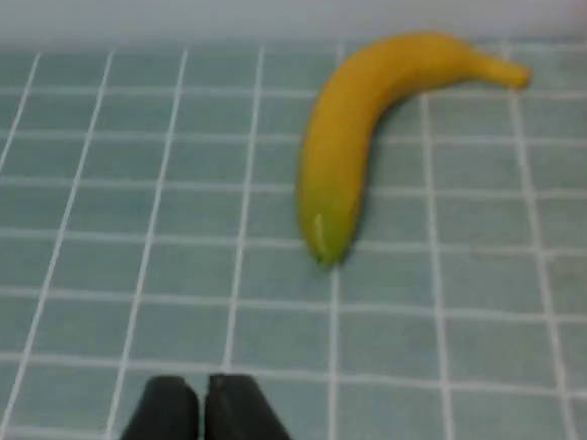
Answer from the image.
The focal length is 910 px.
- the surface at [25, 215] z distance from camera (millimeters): 477
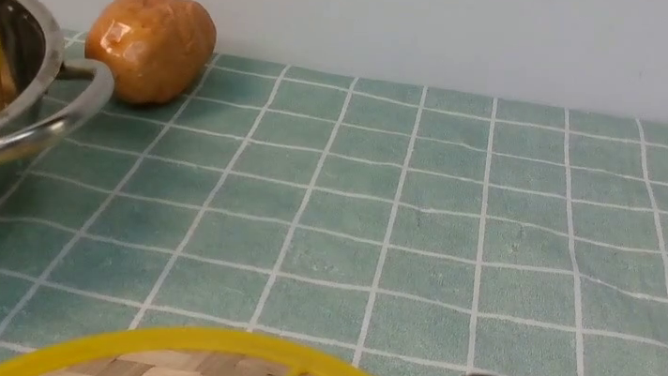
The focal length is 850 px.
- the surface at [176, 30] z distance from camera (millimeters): 530
